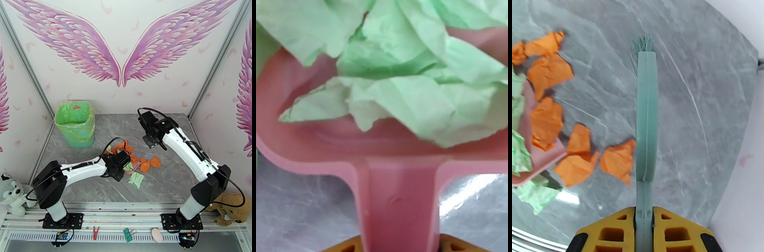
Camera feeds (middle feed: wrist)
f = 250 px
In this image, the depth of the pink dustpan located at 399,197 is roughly 68 millimetres.
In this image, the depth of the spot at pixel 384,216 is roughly 70 millimetres.
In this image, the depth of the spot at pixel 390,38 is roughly 80 millimetres.
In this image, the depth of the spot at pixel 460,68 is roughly 77 millimetres.
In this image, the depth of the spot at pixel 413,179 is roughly 67 millimetres.
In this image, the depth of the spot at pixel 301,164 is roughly 77 millimetres.
